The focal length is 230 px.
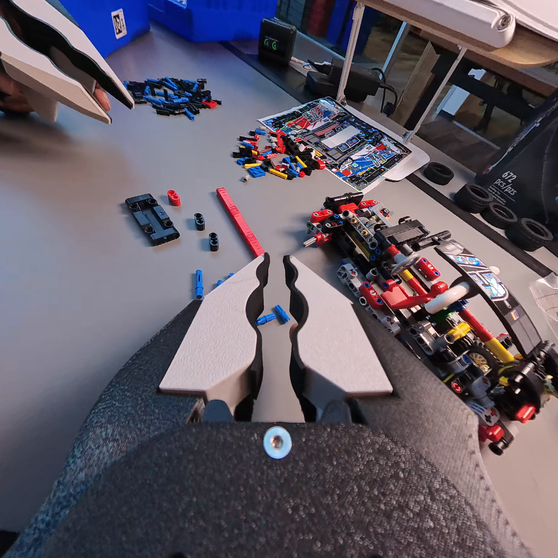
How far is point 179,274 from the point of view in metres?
0.19

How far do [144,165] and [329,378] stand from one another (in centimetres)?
28.4

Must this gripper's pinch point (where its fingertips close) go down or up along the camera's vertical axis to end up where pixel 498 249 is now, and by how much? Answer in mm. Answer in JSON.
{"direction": "up", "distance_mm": 24}

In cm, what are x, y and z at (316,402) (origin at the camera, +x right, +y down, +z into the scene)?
(1.2, 3.9, 7.3)

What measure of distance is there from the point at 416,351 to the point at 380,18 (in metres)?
6.81

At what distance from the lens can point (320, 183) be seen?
0.30 m

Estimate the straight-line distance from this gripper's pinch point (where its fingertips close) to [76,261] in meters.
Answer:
0.15

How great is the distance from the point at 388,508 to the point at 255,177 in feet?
0.95

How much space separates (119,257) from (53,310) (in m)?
0.05

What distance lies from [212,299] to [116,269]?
12.7 cm

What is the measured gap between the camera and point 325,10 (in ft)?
12.15

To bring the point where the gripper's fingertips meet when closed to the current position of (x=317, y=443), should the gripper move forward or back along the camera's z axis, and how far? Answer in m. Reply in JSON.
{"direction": "back", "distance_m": 0.103}

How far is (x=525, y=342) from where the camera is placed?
14.1cm

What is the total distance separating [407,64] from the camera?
380.3 cm

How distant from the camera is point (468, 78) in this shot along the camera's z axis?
1227 mm

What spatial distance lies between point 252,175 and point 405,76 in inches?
188.39

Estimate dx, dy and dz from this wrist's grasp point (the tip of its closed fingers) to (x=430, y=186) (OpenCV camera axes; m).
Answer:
(0.234, -0.128, 0.209)

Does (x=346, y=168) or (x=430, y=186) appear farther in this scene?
(x=430, y=186)

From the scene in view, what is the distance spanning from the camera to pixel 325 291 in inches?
3.98

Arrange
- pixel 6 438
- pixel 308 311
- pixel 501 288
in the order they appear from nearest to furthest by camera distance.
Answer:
pixel 308 311, pixel 6 438, pixel 501 288

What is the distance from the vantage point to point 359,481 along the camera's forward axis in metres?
0.04

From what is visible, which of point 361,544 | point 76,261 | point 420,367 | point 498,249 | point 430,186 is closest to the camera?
point 361,544

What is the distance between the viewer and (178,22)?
47.5 centimetres

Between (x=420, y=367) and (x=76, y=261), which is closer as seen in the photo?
(x=420, y=367)

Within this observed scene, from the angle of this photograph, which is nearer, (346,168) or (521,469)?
(521,469)

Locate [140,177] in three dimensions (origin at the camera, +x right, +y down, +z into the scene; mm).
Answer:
(-141, -103, 238)

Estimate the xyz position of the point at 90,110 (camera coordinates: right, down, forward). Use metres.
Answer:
(-0.154, -0.138, 0.192)
